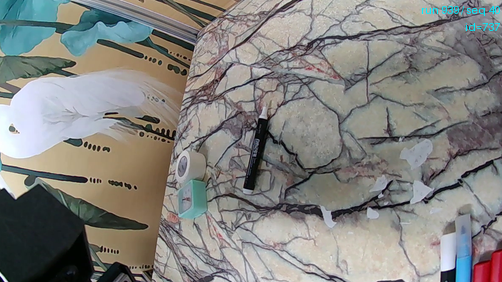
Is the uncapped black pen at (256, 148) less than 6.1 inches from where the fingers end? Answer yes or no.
No
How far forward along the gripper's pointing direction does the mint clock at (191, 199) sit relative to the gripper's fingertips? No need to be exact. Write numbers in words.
Fourteen inches
